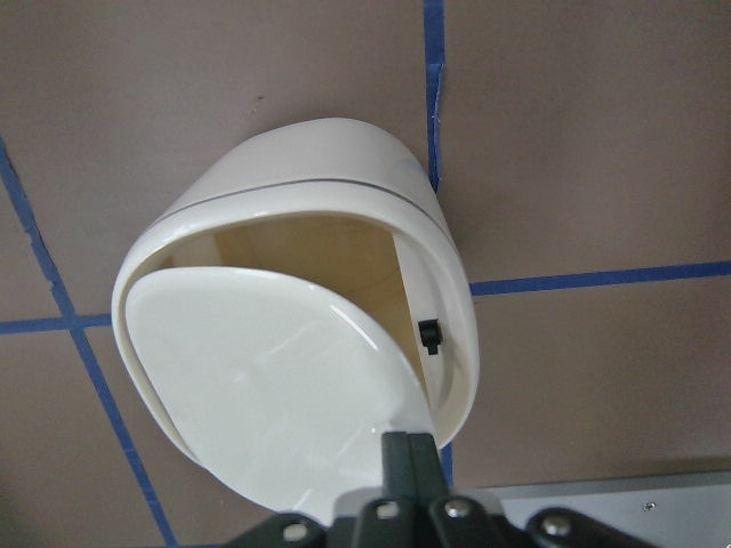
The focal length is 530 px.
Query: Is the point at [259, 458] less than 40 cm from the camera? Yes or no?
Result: yes
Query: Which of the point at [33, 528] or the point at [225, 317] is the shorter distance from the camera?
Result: I'd say the point at [225, 317].
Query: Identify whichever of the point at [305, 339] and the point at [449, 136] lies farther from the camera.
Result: The point at [449, 136] is further.
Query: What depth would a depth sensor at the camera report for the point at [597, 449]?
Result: Around 40.0 cm.
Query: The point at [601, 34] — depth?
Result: It's 25.8 cm away.
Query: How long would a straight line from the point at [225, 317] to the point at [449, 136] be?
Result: Roughly 17.2 cm in a straight line.
